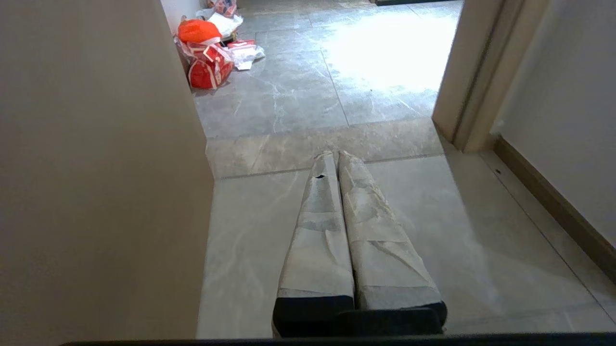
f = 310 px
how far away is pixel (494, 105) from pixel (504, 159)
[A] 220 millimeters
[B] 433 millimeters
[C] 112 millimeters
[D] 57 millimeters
[A] 220 millimeters
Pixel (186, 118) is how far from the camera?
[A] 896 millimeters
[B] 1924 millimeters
[A] 896 millimeters
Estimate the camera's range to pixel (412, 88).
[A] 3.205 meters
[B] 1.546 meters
[B] 1.546 meters
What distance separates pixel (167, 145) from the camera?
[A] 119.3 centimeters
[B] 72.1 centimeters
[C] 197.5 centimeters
[B] 72.1 centimeters
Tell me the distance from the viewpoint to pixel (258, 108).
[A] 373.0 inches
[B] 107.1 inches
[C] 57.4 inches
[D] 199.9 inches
[C] 57.4 inches
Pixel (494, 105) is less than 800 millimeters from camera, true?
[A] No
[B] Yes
[A] No
